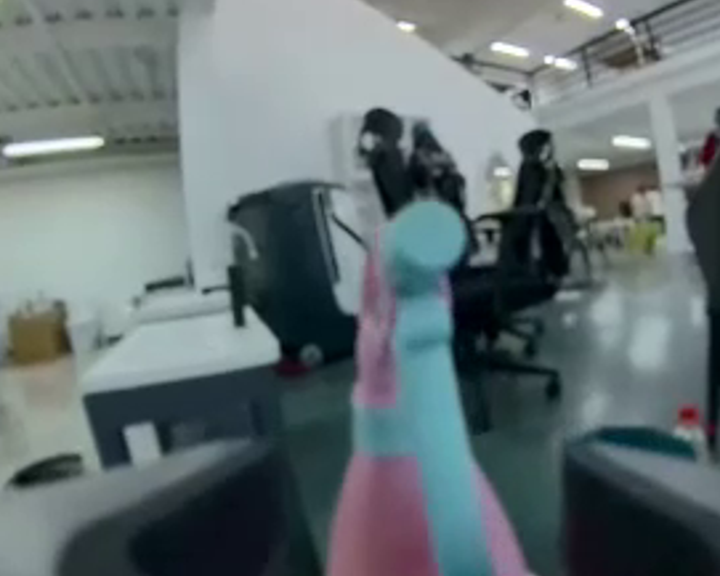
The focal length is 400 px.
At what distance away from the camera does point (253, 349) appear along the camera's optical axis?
838 mm

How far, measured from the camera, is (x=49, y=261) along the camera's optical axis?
480.7cm

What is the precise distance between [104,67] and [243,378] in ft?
12.524

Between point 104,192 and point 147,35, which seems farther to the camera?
point 104,192

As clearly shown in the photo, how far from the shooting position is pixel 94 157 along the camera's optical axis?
16.145 ft

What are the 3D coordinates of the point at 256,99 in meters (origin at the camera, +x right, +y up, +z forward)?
(-0.897, 1.562, 3.123)

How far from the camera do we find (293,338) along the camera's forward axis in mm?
2231

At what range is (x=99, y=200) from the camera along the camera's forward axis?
5.003 meters

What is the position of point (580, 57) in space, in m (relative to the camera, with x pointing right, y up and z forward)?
(3.595, 3.831, 5.368)

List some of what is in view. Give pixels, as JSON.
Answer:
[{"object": "teal trigger", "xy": [445, 460]}]

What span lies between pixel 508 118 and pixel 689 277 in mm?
2772

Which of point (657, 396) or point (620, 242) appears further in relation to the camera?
point (620, 242)

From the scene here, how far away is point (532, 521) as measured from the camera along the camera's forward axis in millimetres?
781

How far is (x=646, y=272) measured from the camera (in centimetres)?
376.7

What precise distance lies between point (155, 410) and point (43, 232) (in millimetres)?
5641

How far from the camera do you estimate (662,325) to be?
75.75 inches

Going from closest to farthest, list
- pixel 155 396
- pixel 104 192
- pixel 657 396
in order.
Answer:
pixel 155 396 → pixel 657 396 → pixel 104 192

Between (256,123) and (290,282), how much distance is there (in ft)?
5.630
